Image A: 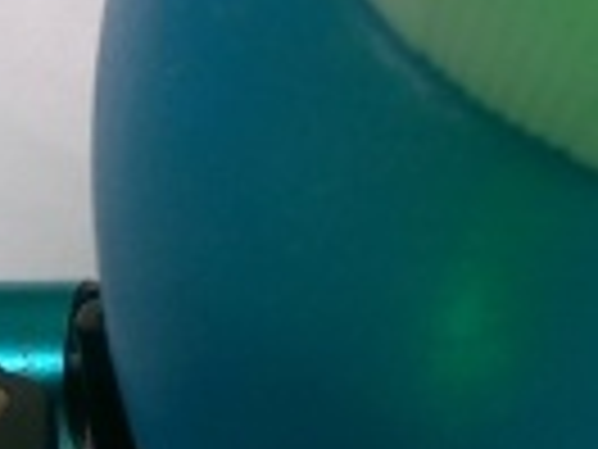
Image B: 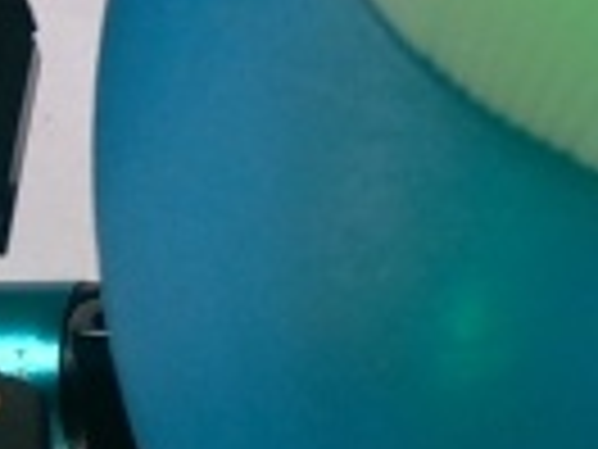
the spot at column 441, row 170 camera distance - 6 cm
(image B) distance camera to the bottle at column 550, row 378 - 6 cm
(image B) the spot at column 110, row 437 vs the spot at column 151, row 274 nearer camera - the spot at column 151, row 274
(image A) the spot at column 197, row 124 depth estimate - 7 cm
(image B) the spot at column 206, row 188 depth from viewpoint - 6 cm
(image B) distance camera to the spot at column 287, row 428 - 6 cm
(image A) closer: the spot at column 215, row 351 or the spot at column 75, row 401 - the spot at column 215, row 351
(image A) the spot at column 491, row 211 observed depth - 6 cm
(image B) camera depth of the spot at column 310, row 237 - 6 cm
